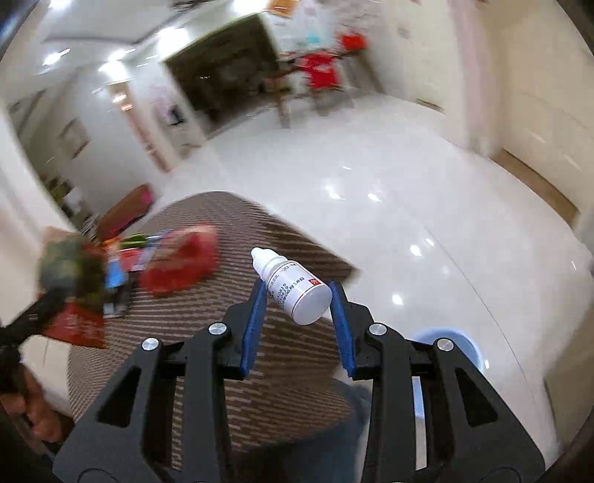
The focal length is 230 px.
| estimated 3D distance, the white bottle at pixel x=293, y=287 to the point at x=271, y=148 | 8.1 ft |
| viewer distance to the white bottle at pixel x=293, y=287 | 0.4 ft |
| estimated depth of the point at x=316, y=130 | 7.5 ft |
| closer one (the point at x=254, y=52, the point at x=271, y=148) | the point at x=271, y=148 |
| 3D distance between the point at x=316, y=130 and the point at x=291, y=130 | 1.3 ft |
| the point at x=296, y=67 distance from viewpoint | 7.3 ft |
